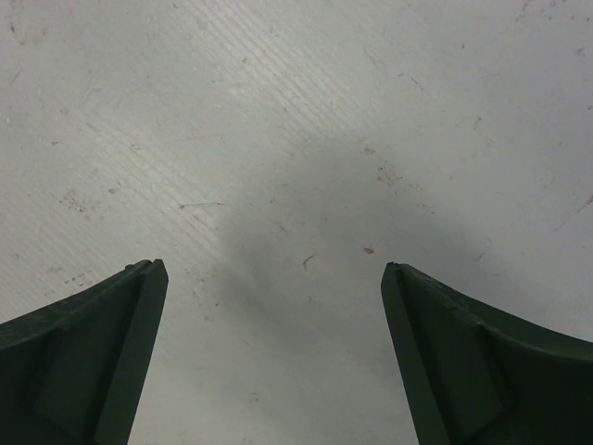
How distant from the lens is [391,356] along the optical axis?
0.198 meters

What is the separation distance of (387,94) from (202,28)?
8.8cm

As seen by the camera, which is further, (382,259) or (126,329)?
(382,259)

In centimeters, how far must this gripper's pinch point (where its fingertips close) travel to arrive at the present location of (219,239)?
5.4

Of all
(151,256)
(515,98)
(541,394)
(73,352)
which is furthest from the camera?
(151,256)

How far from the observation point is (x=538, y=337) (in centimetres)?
7.9

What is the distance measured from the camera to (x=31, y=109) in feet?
0.619

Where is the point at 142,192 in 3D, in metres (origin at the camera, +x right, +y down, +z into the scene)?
(-0.075, -0.015, 0.192)

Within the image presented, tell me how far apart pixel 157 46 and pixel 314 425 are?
20.1cm

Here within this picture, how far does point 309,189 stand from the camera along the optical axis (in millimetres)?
187

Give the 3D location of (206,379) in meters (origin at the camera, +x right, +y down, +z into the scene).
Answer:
(-0.047, 0.082, 0.207)

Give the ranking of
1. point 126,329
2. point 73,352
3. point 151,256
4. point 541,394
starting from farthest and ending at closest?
point 151,256 > point 126,329 > point 73,352 > point 541,394

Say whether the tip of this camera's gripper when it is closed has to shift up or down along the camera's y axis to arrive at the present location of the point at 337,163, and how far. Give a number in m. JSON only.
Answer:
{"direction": "up", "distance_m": 0.045}

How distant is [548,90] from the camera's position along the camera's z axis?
17.4 cm

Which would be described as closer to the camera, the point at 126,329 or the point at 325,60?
the point at 126,329

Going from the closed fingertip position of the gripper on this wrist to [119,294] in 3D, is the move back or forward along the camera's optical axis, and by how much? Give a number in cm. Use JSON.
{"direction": "back", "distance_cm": 4.2}

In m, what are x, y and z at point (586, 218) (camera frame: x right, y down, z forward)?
(0.129, -0.002, 0.182)

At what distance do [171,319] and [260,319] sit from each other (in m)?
0.046

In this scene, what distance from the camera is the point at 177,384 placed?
0.208 m

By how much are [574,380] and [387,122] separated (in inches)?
5.54

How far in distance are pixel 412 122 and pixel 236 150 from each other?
8.0 cm

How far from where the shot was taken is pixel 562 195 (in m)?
0.181

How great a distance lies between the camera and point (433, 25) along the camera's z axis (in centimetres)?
17.2

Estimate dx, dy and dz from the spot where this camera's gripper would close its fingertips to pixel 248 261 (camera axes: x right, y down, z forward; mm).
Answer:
(-14, 1, 46)

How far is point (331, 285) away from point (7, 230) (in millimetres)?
168

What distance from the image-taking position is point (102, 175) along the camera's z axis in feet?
0.630

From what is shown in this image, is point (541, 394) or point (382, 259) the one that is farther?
point (382, 259)
